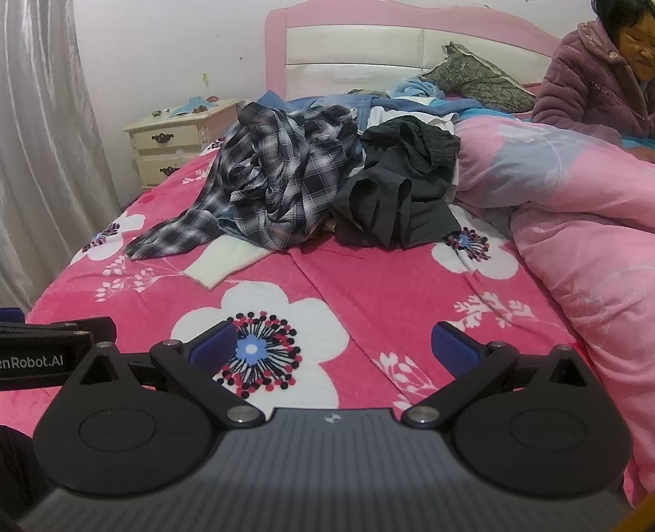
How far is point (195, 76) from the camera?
4.481ft

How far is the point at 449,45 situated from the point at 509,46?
1.051ft

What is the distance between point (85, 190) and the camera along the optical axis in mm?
1119

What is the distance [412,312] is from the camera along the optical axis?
1.276ft

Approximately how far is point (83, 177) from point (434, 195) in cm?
154.3

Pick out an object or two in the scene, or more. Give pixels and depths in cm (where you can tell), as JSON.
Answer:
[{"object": "pink quilt", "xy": [573, 213], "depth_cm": 36.0}, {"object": "purple jacket", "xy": [594, 82]}, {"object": "dark grey garment", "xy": [401, 192], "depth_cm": 46.4}, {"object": "black-and-white plaid shirt", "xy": [283, 180], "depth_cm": 45.4}, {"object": "blanket", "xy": [369, 287], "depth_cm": 42.6}]

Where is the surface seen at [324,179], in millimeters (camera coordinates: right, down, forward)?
(-13, -123, 462)

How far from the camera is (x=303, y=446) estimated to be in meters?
0.044

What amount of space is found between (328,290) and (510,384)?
0.348m

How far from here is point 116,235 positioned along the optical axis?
541 mm

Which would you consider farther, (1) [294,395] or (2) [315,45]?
(2) [315,45]

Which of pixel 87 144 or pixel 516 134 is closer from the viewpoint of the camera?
pixel 516 134

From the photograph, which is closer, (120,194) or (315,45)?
(315,45)

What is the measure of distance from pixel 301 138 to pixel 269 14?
1160mm

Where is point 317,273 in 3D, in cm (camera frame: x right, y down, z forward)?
(-2.2, 2.0, 44.3)

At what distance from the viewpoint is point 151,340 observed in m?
0.349

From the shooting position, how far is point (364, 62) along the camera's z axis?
1.118 metres

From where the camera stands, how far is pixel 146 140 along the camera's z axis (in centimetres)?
128.0
